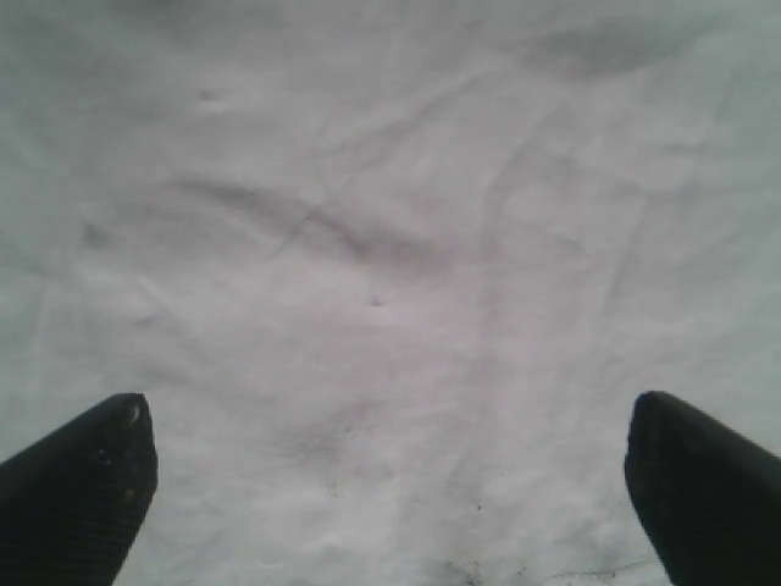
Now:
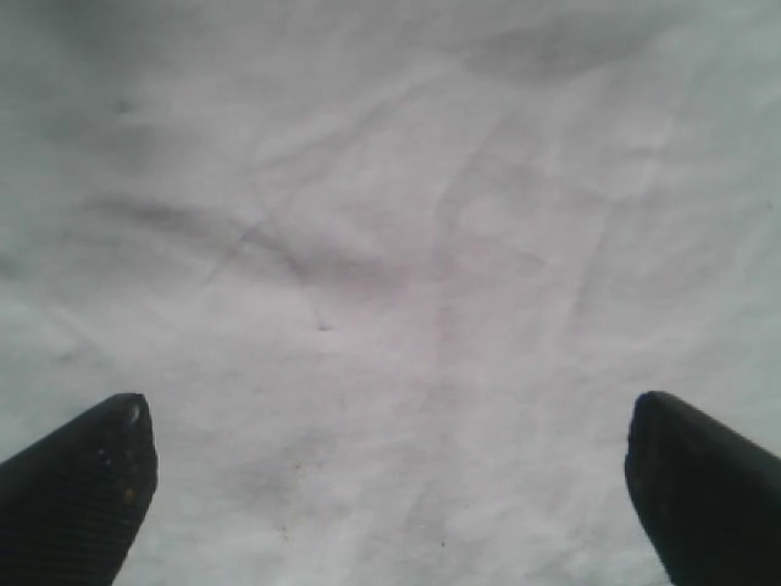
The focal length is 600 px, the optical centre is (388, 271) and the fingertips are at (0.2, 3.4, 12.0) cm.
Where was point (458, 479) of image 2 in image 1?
[495, 447]
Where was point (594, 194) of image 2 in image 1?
[631, 186]
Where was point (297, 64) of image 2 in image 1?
[363, 59]
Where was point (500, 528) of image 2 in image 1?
[533, 495]
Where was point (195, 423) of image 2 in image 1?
[258, 386]
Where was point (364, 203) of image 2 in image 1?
[418, 188]
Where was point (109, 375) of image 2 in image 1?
[183, 339]
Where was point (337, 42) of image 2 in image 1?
[401, 39]
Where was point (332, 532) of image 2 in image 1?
[377, 492]
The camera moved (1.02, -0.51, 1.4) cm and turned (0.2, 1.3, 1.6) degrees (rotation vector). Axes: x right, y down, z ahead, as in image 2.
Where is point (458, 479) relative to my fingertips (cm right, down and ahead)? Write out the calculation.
In image 1: (495, 447)
Lens distortion: small
Without the rotation = (495, 447) rotated by (-0.2, -1.3, -1.6) degrees = (486, 446)
Disparity in y = 446 - 479 = -33 px
Pixels from centre = 446 - 271 = 175 px
Depth = (focal length * move down - pixels from centre * move ahead) / disparity = (600 * (-0.51) - 175 * 1.4) / (-33) = (-306 - 245) / (-33) = -551 / (-33) = 16.7 cm
Right of the camera = (x - centre x) * depth / focal length = (458 - 388) * 16.7 / 600 = 1.9 cm
Down from the camera = (y - centre y) * depth / focal length = (479 - 271) * 16.7 / 600 = 5.8 cm
Offset = (right, down, depth) - fingertips = (1.9, 5.8, 16.7) - (0.2, 3.4, 12.0) = (1.7, 2.4, 4.7) cm
Between the fingers? no
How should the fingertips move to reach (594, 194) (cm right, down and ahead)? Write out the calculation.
In image 1: (631, 186)
Lens distortion: small
Without the rotation = (631, 186) rotated by (-0.2, -1.3, -1.6) degrees = (613, 182)
Disparity in x = 613 - 594 = 19 px
Pixels from centre = 613 - 388 = 225 px
Depth = (focal length * move right - pixels from centre * move ahead) / disparity = (600 * 1.02 - 225 * 1.4) / 19 = (612 - 315) / 19 = 297 / 19 = 15.6 cm
Right of the camera = (x - centre x) * depth / focal length = (594 - 388) * 15.6 / 600 = 5.4 cm
Down from the camera = (y - centre y) * depth / focal length = (194 - 271) * 15.6 / 600 = -2.0 cm
Offset = (right, down, depth) - fingertips = (5.4, -2.0, 15.6) - (0.2, 3.4, 12.0) = (5.2, -5.4, 3.6) cm
Between the fingers? no
